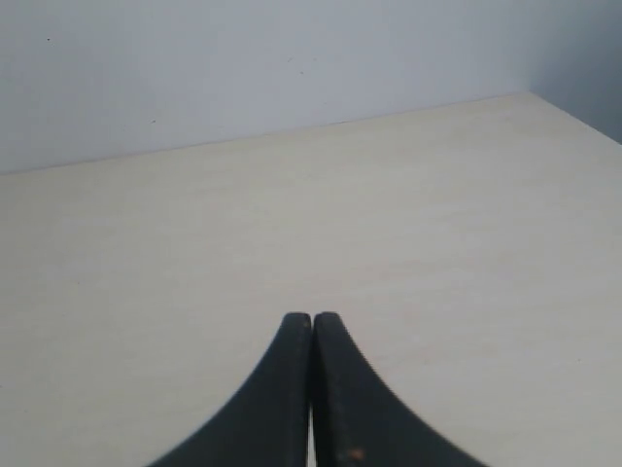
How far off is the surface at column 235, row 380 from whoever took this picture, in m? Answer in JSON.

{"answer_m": 0.336}

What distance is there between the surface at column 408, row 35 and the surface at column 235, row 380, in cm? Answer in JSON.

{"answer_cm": 48.6}

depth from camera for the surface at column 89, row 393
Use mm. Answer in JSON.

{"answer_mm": 338}

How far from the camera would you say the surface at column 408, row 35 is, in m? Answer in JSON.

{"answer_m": 0.624}

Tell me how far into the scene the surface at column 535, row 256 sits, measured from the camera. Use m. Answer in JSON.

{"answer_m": 0.414}

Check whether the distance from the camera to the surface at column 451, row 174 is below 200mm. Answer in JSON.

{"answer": false}

